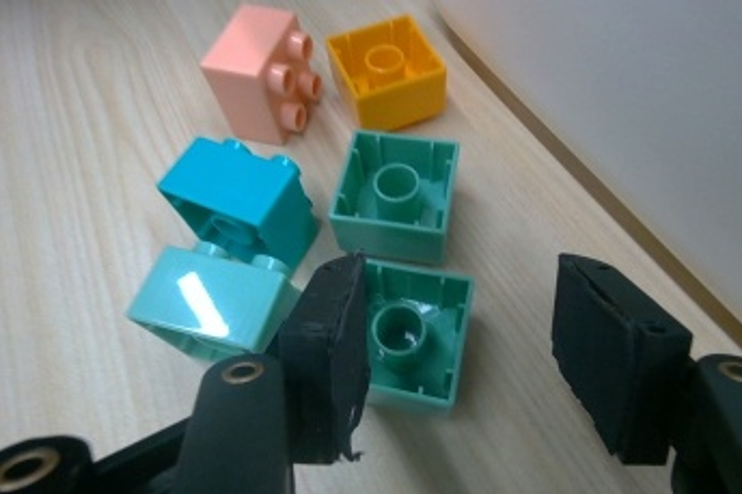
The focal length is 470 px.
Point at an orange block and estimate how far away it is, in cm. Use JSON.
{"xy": [264, 80], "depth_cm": 14.3}
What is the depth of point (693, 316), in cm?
13.5
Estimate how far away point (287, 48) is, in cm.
15.2
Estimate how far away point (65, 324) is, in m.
0.136
